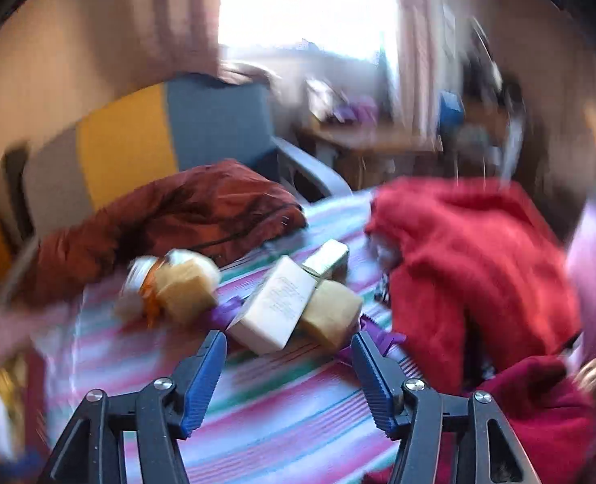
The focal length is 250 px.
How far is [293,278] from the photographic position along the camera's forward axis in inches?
10.98

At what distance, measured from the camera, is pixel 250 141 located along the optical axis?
878 mm

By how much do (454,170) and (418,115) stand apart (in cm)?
46.5

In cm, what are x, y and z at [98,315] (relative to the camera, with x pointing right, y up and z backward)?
(-32.4, -10.9, -29.4)

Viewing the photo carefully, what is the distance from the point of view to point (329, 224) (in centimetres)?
44.8

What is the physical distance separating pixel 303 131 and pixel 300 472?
1.14 m

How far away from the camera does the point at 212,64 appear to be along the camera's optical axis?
27.07 inches

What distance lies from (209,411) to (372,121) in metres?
1.34

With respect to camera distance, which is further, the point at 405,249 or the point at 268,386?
the point at 405,249

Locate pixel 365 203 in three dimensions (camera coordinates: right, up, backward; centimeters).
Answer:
(14.2, 8.4, -50.7)

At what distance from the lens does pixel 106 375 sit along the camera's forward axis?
0.22 meters

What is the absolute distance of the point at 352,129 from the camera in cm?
99.6

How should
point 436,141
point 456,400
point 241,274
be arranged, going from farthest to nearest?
point 436,141
point 241,274
point 456,400

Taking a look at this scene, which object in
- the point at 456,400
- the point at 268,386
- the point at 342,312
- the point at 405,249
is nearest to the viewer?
the point at 456,400

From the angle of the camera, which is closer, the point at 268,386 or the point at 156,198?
the point at 268,386

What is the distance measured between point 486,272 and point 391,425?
0.730ft

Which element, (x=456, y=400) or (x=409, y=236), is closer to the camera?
(x=456, y=400)

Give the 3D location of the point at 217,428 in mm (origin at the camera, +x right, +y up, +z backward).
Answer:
(-79, -182, -184)

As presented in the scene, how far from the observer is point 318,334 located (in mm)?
246

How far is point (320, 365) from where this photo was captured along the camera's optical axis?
24.3 centimetres

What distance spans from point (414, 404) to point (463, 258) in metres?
0.22

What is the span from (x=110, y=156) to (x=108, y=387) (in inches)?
32.79

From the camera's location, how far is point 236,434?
0.18m
